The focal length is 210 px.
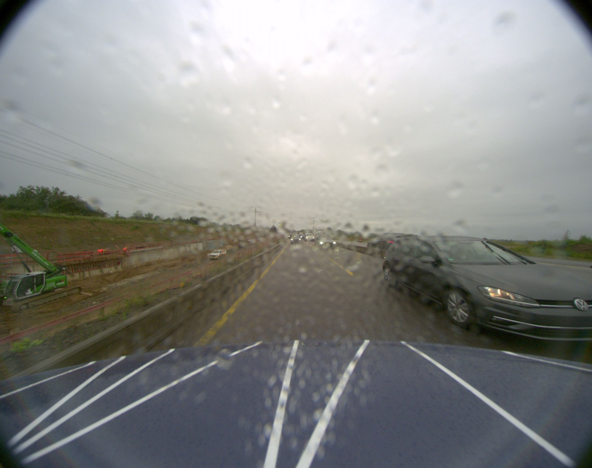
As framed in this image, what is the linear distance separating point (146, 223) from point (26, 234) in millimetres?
26110

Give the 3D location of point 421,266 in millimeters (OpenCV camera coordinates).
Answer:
(2642, 648, 4417)

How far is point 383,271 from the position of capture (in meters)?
6.18

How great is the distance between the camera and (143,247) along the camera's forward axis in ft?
133

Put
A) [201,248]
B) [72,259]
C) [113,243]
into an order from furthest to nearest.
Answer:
[201,248] > [113,243] > [72,259]

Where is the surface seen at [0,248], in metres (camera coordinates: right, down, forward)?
(-34.69, 1.38, 24.31)

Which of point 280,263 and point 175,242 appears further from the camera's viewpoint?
point 175,242

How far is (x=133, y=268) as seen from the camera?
32882 millimetres

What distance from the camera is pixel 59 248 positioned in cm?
2934

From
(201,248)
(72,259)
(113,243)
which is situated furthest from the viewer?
(201,248)

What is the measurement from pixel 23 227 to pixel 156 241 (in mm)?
20654

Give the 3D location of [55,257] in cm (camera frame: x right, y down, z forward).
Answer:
(-3233, 286, 2783)

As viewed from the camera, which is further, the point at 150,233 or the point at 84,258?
the point at 150,233

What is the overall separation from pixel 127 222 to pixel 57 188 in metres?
20.5

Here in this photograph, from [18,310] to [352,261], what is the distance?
82.5 feet

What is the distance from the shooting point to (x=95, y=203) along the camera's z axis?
168ft

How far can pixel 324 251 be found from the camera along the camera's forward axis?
19.2 metres

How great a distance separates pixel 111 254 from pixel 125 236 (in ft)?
37.9

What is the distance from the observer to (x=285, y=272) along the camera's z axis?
938cm

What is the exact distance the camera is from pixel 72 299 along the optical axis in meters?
18.9

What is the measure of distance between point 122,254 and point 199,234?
37.2 metres

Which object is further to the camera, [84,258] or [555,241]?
[84,258]

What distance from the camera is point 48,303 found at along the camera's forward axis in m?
17.8
